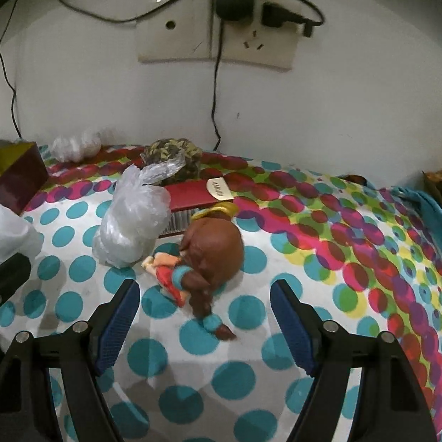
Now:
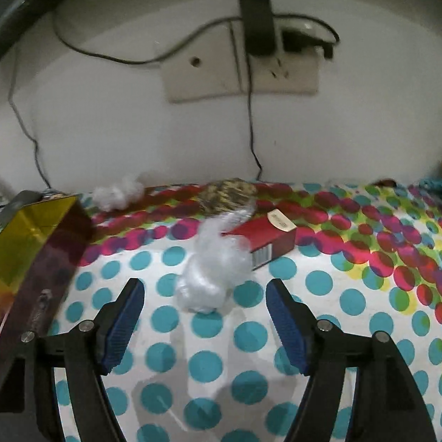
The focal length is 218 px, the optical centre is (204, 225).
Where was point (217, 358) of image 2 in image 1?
hidden
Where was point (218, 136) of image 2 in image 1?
[180, 100]
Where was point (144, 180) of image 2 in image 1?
[104, 136]
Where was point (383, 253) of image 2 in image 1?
[334, 245]
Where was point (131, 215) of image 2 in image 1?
[83, 168]
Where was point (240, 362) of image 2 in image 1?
[144, 327]
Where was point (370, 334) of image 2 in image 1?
hidden
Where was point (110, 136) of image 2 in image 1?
[80, 90]
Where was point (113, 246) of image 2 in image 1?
[57, 195]
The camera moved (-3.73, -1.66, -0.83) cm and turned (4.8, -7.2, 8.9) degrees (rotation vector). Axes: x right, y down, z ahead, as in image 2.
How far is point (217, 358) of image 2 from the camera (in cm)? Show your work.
Match in image 1: hidden, so can't triangulate
Depth by eye ≈ 13.4 cm
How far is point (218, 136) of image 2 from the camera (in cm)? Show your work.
Match in image 1: (180, 100)
Lens distortion: too large to triangulate
Depth by eye ≈ 25.1 cm
